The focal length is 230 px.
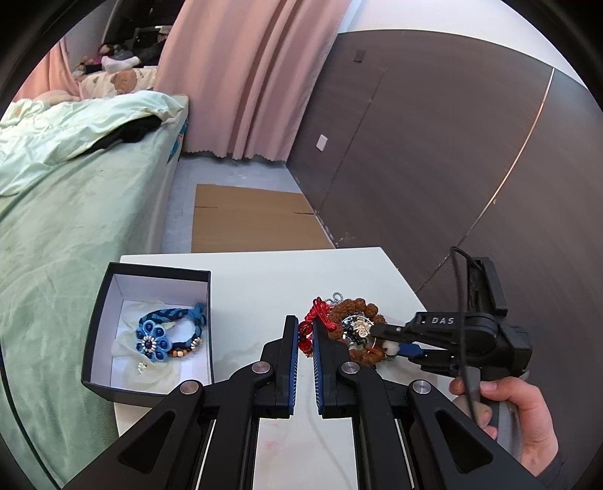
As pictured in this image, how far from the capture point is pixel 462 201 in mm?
568

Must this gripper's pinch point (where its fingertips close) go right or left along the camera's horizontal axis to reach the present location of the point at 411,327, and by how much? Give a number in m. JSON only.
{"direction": "right", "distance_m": 0.102}

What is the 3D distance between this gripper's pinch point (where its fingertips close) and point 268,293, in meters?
0.154

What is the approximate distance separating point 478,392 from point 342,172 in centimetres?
111.7

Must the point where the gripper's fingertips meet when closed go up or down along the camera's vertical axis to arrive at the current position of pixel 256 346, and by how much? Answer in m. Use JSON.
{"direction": "down", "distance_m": 0.052}

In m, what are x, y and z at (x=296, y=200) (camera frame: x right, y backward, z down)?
(-0.044, -1.375, -0.373)

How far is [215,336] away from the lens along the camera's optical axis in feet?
0.704

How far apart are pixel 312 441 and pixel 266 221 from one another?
1.048 meters

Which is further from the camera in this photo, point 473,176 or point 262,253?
point 473,176

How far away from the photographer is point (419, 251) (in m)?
0.725

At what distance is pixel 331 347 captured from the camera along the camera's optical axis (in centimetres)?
9.6

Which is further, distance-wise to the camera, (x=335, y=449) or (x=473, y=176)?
(x=473, y=176)

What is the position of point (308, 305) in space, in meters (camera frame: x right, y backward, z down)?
(0.006, -0.286, 0.054)

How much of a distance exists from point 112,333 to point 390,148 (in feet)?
3.263

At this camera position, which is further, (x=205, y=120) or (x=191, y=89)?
(x=205, y=120)

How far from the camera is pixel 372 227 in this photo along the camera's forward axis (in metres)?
0.927

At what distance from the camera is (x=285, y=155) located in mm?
1596

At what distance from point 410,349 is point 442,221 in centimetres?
55.9

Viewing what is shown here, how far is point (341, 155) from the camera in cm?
109.8

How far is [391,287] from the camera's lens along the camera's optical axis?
36.4 cm

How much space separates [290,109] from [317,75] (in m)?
0.326

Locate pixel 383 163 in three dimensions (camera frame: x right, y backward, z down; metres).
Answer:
(0.330, -0.855, -0.409)

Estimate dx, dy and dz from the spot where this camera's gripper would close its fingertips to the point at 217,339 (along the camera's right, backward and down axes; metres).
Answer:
(-0.086, -0.083, 0.043)

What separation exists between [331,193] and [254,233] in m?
0.465

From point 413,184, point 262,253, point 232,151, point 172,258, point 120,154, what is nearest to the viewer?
point 172,258

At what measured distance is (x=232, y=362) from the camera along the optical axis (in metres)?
0.202

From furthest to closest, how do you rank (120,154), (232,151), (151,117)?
(232,151) → (151,117) → (120,154)
